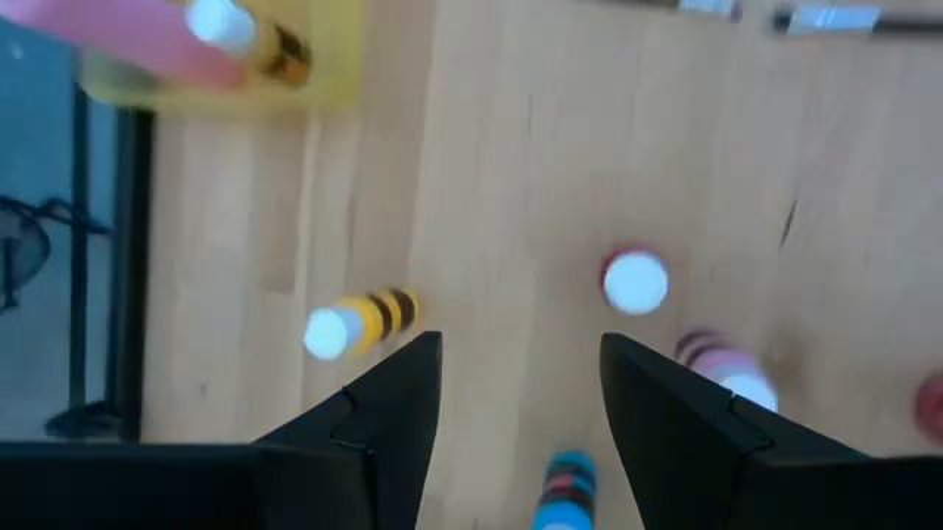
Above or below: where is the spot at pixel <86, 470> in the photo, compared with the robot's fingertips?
below
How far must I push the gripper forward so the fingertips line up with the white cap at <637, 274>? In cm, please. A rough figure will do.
10
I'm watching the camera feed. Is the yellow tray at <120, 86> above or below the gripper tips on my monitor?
above
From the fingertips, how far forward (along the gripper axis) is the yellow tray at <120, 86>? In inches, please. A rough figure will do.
10
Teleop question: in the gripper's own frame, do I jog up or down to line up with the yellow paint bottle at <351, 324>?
down
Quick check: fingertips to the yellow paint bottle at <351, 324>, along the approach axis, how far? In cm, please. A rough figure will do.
14
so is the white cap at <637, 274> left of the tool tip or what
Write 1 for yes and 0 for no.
0
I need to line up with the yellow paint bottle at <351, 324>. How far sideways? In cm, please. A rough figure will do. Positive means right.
-8
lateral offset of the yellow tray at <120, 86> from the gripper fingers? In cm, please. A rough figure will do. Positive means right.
-26
